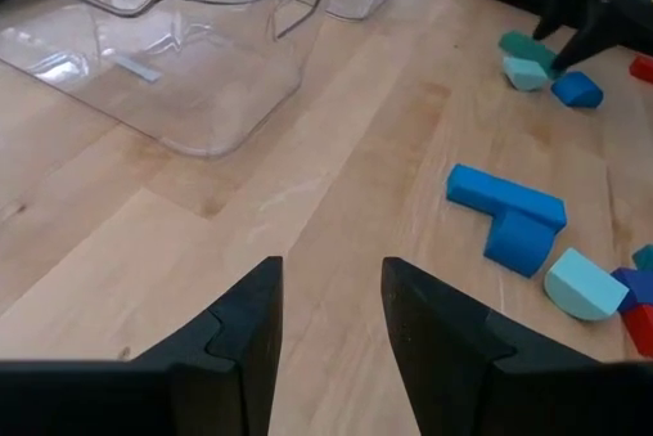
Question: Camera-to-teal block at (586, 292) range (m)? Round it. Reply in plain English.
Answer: The camera is separated from the teal block at (586, 292) by 0.22 metres.

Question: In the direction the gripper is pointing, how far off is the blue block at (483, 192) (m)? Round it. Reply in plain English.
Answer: In the gripper's forward direction, the gap from the tips to the blue block at (483, 192) measures 0.16 metres.

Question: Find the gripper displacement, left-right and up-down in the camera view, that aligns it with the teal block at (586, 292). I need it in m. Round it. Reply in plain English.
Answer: Centering the claw on the teal block at (586, 292) means moving it 0.15 metres right and 0.06 metres down.

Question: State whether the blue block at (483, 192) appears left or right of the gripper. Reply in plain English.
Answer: The lateral correction needed for the blue block at (483, 192) is to the right.

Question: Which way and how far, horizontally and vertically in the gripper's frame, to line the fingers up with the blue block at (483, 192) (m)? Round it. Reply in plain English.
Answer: The sideways and vertical offset from the gripper's axis to the blue block at (483, 192) is 0.11 metres right and 0.03 metres down.

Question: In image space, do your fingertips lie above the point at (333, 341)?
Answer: Yes.

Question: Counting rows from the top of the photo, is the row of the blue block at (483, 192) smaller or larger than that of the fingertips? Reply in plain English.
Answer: The row number is smaller for the blue block at (483, 192).

